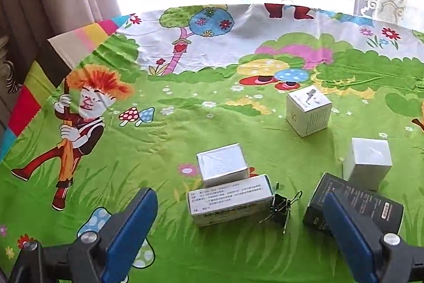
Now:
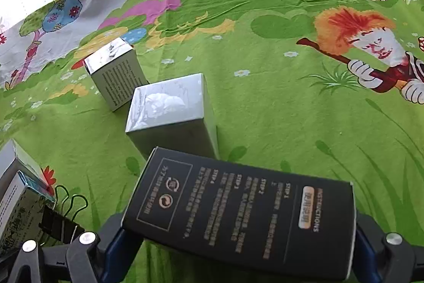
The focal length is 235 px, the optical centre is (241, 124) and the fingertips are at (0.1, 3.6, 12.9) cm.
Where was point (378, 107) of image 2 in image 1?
out of view
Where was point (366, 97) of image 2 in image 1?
out of view
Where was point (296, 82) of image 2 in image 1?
[411, 149]
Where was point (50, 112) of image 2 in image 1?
[233, 117]
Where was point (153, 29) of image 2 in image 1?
[314, 76]
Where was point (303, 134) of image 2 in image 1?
[413, 181]
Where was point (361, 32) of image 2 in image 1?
out of view
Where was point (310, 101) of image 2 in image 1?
[418, 163]
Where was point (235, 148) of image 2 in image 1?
[383, 181]
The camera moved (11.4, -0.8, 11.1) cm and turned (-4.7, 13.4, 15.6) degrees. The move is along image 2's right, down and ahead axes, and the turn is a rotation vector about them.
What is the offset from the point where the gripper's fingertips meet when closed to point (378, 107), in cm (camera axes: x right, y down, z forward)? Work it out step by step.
Match in image 1: out of view, so can't triangulate
Estimated depth ≈ 15.5 cm
Right of the camera ≈ 10.4 cm
Down from the camera ≈ -1.2 cm
Offset = (right, down, depth) − fingertips = (10.4, -1.2, 15.5) − (0.1, 3.6, 12.9) = (10.3, -4.8, 2.6) cm
Between the fingers? no
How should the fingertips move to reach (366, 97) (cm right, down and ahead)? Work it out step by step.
Match in image 1: out of view, so can't triangulate
Estimated depth ≈ 16.3 cm
Right of the camera ≈ 9.7 cm
Down from the camera ≈ -2.1 cm
Offset = (right, down, depth) − fingertips = (9.7, -2.1, 16.3) − (0.1, 3.6, 12.9) = (9.6, -5.7, 3.4) cm
Between the fingers? no
